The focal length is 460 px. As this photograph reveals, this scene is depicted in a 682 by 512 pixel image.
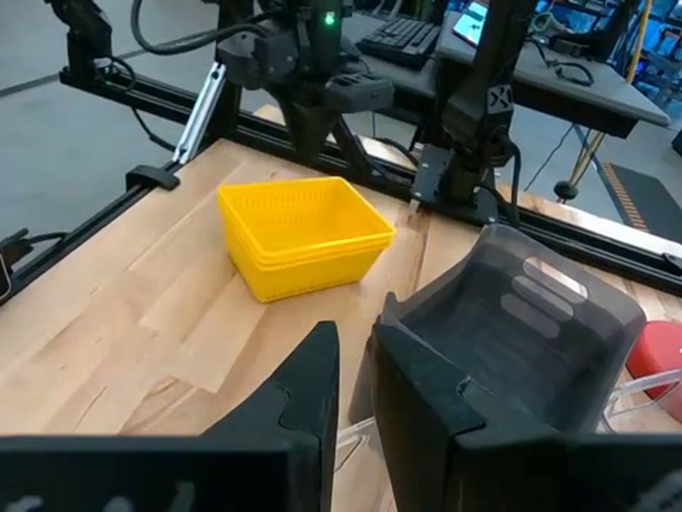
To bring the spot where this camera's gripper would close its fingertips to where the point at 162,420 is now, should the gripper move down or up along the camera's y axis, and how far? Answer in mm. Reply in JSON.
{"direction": "down", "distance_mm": 99}

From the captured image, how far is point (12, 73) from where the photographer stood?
2.643 m

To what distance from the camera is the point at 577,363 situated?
401 millimetres

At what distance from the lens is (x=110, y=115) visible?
2.510 meters

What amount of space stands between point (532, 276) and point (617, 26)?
1.058 metres

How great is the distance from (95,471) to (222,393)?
1.118 feet

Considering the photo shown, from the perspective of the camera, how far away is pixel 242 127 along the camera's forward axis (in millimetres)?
724

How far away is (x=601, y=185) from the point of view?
10.967 ft

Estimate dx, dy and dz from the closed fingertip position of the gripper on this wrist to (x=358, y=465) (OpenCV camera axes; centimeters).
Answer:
(0.8, 13.5, 23.0)

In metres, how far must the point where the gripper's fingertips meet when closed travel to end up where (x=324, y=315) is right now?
0.346

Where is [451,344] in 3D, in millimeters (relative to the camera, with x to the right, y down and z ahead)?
(105, 85, 448)

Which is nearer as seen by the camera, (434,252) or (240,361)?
(240,361)

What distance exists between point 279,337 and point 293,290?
2.10 inches

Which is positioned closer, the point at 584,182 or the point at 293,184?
the point at 293,184

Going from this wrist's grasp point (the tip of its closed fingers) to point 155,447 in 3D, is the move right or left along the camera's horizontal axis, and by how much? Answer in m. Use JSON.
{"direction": "left", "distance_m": 0.019}

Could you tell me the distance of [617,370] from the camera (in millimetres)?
332

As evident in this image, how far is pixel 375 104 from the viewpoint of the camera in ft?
1.322

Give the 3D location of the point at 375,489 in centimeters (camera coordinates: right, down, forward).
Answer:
(2.5, 16.7, 32.9)

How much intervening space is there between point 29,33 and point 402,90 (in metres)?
3.446

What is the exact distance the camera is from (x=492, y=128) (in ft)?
1.946

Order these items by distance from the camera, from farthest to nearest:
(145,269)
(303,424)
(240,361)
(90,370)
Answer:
1. (145,269)
2. (240,361)
3. (90,370)
4. (303,424)

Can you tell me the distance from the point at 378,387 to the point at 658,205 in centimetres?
391.2

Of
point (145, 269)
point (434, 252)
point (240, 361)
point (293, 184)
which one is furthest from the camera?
point (434, 252)

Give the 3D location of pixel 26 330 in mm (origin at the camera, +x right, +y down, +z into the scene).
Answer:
(-251, 59, 352)

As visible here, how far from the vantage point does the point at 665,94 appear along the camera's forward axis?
473.0 cm

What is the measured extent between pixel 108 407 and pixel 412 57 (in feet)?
3.195

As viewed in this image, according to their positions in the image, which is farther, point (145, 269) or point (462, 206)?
point (462, 206)
